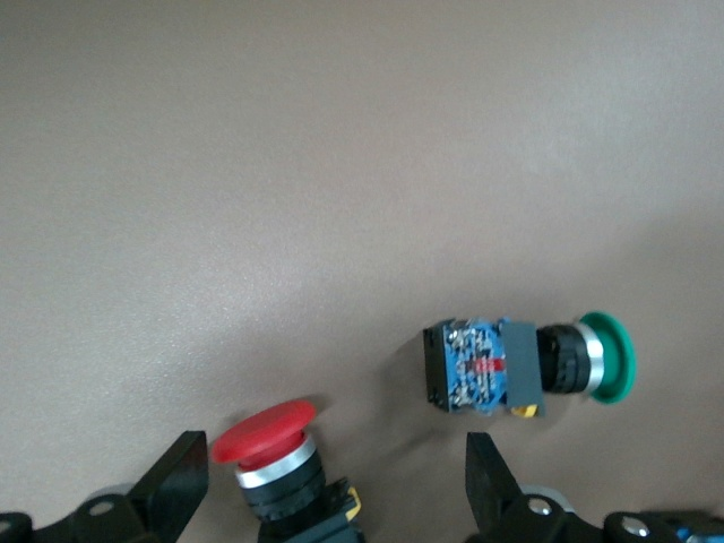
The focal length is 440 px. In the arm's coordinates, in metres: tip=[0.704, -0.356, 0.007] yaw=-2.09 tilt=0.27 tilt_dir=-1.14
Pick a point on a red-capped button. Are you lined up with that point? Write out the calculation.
Red-capped button: pixel (270, 434)
Where the gripper would land: (333, 431)
Error right in the picture ≈ -0.024 m
Error up in the picture ≈ 0.006 m
Picture right, in the arm's axes = (cos(yaw), sin(yaw)) = (cos(-2.09), sin(-2.09)) = (-0.496, -0.868)
Picture up, in the arm's axes = (-sin(yaw), cos(yaw)) = (0.868, -0.496)
Move = error right · picture right + error up · picture up = -0.024 · (-0.496, -0.868) + 0.006 · (0.868, -0.496) = (0.017, 0.018) m
Goal = tip + move = (0.704, -0.356) + (0.017, 0.018) = (0.721, -0.338) m
Length of the move = √(0.017² + 0.018²) = 0.025 m
Lined up (within 0.02 m)? 0.025 ≥ 0.02, so no
